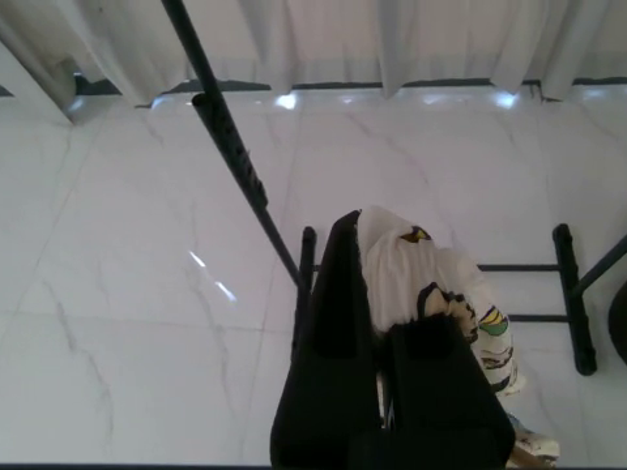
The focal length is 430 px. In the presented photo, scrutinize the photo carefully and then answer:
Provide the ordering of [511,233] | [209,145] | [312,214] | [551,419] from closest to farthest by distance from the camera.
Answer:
[551,419] < [511,233] < [312,214] < [209,145]

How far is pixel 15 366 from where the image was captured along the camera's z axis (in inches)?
48.43

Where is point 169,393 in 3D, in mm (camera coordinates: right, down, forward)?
(-377, 418, 1124)

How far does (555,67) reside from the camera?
50.54 inches

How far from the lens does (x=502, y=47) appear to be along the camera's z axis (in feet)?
4.394

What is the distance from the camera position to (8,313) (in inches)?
51.82

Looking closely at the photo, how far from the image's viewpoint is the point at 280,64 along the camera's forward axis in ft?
4.813

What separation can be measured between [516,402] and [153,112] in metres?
1.535

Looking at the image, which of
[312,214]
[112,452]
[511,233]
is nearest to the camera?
[112,452]

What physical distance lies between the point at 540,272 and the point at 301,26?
3.436ft

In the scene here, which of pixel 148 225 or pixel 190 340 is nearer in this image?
pixel 190 340

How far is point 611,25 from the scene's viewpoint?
1.201 metres

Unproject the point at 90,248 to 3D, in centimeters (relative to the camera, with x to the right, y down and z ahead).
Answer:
(-71.5, 4.5, 138.8)

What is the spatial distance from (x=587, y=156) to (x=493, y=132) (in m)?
0.289

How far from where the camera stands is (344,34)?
1382mm

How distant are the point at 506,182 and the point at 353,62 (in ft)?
2.154

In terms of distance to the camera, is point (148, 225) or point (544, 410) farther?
point (148, 225)

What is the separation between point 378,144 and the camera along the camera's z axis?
141.5 centimetres

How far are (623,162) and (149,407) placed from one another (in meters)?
1.530

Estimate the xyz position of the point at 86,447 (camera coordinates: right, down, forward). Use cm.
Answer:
(-57.4, 54.0, 108.8)

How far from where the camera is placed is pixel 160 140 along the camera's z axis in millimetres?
1565

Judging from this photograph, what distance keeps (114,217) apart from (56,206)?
0.234 meters

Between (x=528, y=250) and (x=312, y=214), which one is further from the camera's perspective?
(x=312, y=214)
